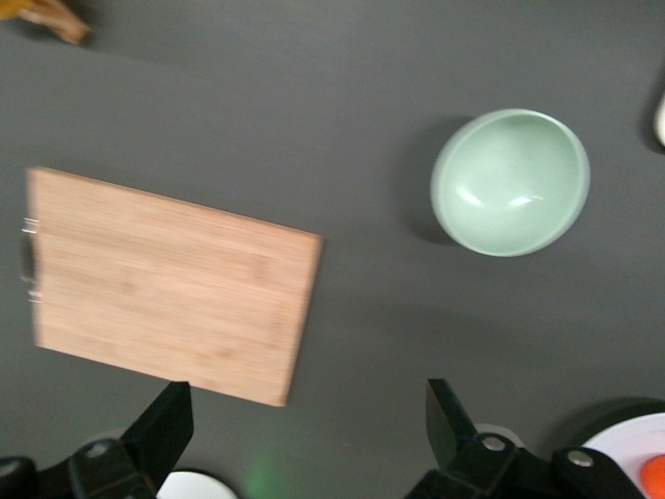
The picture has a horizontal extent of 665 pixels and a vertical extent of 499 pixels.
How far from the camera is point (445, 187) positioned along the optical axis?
1.315ft

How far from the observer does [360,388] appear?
1.705 ft

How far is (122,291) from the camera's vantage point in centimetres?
49.2

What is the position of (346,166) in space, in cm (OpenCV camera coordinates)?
(1.2, -9.3, 43.1)

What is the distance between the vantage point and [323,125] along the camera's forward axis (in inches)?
16.52

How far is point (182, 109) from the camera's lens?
42.6 cm

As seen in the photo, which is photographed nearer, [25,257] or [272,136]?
[272,136]

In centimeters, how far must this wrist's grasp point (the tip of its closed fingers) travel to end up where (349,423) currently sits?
41.1

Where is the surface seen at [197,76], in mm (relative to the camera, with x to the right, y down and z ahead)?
(-143, -184, 414)

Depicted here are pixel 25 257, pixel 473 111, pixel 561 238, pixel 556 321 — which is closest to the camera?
pixel 473 111

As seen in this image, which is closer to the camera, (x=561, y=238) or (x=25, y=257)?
(x=561, y=238)

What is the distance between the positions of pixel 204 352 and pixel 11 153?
320 mm

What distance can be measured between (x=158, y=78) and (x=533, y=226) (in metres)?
0.42

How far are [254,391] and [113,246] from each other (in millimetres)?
249

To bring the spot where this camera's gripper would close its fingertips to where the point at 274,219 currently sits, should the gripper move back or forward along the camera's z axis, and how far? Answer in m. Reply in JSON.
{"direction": "forward", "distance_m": 0.292}

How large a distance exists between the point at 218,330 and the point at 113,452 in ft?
1.33

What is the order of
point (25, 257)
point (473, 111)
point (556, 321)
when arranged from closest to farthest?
point (473, 111) → point (556, 321) → point (25, 257)

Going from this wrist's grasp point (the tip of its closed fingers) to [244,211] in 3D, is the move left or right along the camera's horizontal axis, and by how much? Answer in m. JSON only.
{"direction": "left", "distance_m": 0.093}

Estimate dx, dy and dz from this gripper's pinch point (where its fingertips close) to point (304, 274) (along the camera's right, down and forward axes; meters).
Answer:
(-0.025, -0.038, 0.296)

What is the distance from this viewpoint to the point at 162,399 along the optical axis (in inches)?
5.26

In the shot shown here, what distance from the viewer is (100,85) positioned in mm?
425

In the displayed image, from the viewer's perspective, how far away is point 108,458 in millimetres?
101

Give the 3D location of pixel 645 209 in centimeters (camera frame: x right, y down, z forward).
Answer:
(32.5, -4.7, 41.9)

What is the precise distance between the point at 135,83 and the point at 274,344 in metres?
0.33

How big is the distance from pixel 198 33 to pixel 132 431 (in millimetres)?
402

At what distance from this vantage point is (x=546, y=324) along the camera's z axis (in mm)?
470
